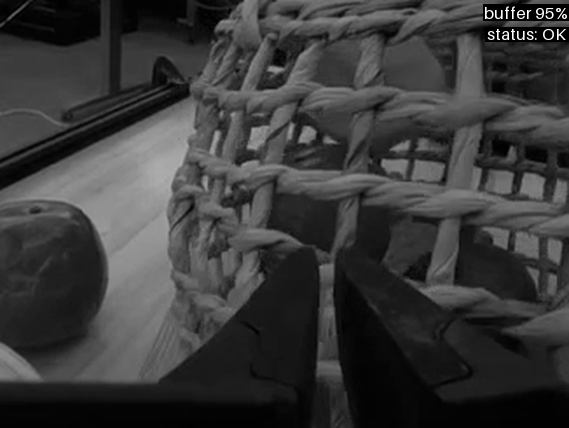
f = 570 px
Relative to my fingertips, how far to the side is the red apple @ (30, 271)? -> 146 mm to the left
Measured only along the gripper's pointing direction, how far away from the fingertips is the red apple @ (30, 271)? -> 170 mm
